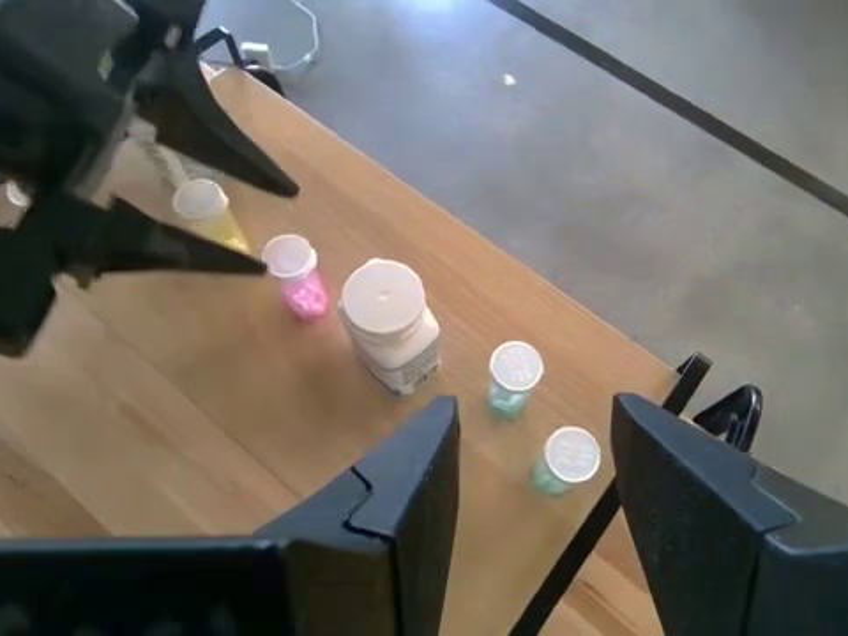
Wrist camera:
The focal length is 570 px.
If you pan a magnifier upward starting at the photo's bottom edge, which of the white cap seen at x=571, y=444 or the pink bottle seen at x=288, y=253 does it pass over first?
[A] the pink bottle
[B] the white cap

[B]

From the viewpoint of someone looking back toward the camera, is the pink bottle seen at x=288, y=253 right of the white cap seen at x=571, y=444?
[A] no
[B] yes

[B]

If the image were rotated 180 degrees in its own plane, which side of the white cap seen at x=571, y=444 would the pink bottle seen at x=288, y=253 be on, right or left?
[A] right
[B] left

[A]

